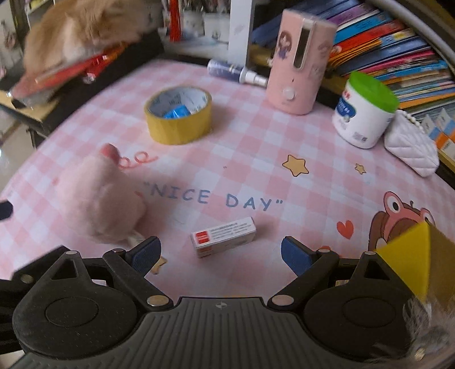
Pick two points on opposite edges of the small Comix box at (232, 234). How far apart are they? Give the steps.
True size ≈ 5.4 cm
Edge pixels: (193, 245), (255, 228)
Size in pixels = sqrt((255 - 193)^2 + (245 - 228)^2) = 64 px
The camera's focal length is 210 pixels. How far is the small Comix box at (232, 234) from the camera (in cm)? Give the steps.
Distance from the camera = focal length * true size / size in pixels = 210 * 5.4 / 64 = 17.7 cm
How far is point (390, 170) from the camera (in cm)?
26.7
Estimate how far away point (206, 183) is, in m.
0.237
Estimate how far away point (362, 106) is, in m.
0.233
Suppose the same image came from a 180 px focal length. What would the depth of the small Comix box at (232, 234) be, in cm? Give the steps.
Distance from the camera = focal length * true size / size in pixels = 180 * 5.4 / 64 = 15.2 cm
